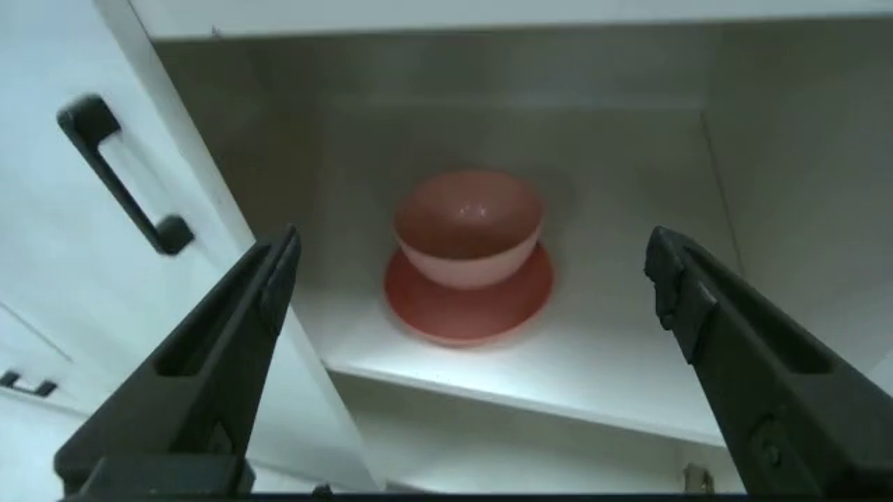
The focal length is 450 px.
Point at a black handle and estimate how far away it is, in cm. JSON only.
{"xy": [96, 124], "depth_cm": 23.1}
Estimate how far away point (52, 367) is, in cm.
60.9
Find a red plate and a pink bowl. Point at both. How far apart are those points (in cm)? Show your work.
Red plate: at (472, 301), depth ≈ 41.5 cm
Pink bowl: at (469, 222), depth ≈ 47.9 cm
Offset across the image ≈ 7.7 cm
Depth offset = 47.9 − 41.5 = 6.4 cm
Straight-line distance = √(offset across the image² + depth offset²) = √(7.7² + 6.4²) = 10.0 cm
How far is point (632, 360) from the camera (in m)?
0.368
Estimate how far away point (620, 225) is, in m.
0.464
